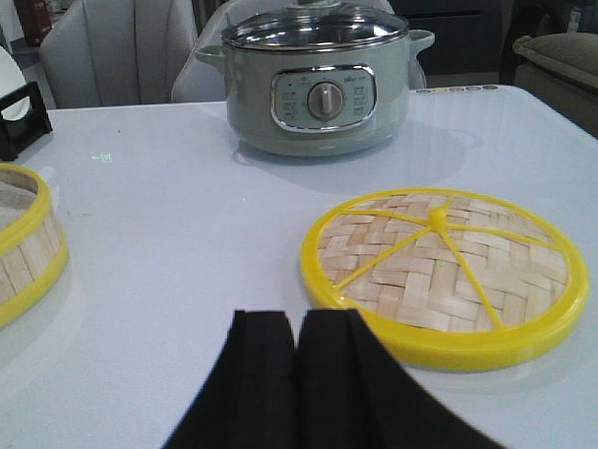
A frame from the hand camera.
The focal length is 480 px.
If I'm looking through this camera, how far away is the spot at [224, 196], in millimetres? Approx. 545 millimetres.
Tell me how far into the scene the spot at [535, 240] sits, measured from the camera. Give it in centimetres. Approx. 39.2 centimetres.
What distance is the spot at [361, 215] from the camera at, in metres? Approx. 0.439 metres.
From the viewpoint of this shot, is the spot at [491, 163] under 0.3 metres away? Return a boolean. False
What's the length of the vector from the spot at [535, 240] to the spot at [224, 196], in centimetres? Approx. 31.6 centimetres.
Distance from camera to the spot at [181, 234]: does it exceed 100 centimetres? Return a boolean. False
